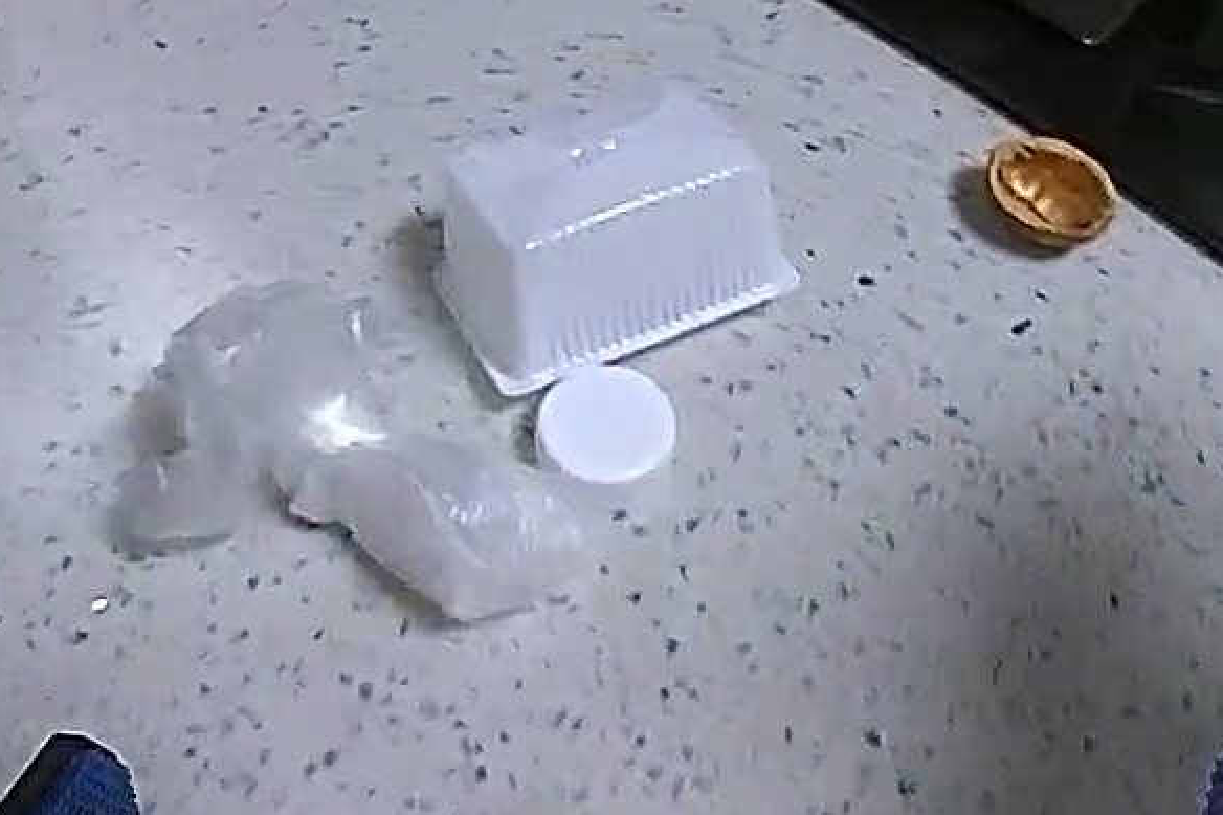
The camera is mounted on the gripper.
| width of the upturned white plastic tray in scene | 55 mm. |
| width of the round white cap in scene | 33 mm. |
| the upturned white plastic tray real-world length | 82 mm. |
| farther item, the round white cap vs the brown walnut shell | The brown walnut shell. |
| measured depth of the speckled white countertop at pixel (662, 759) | 263 mm. |
